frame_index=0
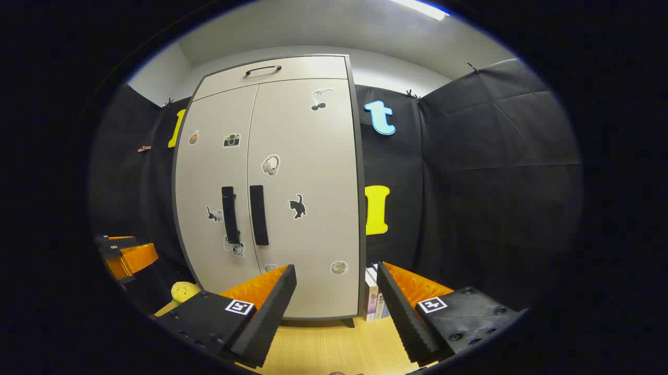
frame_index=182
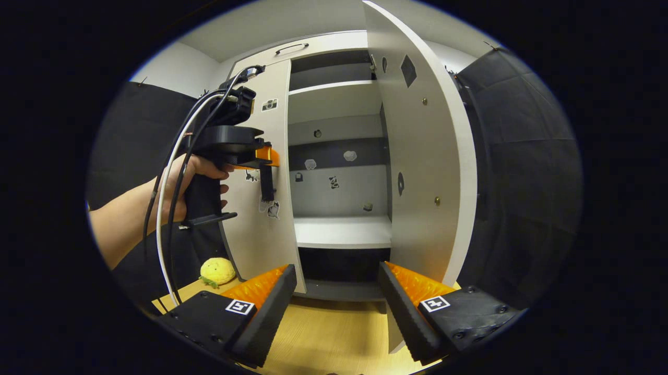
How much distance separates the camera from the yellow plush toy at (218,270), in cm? 50.5 centimetres
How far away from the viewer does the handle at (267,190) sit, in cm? 35.2 centimetres
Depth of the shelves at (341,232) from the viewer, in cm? 46.9 centimetres
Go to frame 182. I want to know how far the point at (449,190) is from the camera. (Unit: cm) 10.1 centimetres
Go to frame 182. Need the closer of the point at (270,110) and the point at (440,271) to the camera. the point at (440,271)
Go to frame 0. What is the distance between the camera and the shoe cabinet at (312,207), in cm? 35.8 centimetres
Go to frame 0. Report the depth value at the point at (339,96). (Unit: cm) 35.2 centimetres
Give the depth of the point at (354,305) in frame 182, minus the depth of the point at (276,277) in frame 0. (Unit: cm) 32.7 centimetres
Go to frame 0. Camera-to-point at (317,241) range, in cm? 36.4 centimetres
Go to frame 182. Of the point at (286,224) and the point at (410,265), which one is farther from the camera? the point at (286,224)
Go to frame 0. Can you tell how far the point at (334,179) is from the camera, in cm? 35.9 centimetres
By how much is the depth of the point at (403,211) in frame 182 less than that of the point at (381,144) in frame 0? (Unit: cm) 57.6 centimetres
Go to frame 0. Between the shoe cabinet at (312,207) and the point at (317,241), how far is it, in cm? 8.7 centimetres
